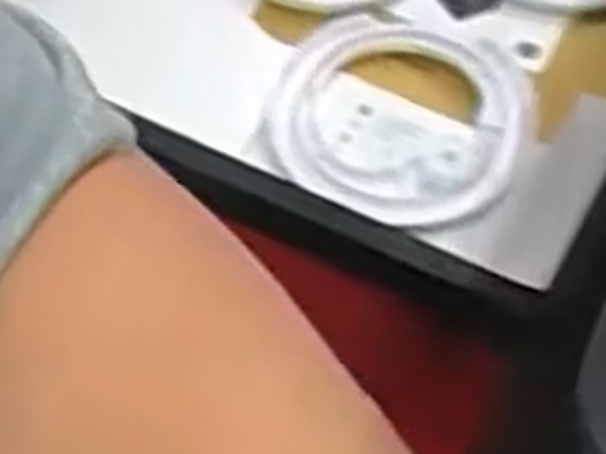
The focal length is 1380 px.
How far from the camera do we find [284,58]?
75.2 cm

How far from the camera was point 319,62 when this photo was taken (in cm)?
74.6

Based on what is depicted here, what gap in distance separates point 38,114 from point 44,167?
0.054ft

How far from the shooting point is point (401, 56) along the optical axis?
28.86 inches

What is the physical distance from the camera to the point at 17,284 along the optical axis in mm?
307

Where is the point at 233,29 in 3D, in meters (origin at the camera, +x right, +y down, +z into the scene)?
(-0.038, -0.109, 0.760)

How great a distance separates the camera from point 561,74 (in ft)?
2.50

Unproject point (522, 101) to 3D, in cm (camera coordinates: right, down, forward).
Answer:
(11.4, -6.5, 71.2)

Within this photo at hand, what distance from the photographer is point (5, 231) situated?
0.31 metres

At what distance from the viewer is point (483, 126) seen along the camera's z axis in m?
0.70

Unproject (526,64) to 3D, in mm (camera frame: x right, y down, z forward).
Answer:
(121, -88, 741)

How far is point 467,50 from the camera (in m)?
0.73

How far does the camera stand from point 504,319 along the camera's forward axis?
2.090 feet
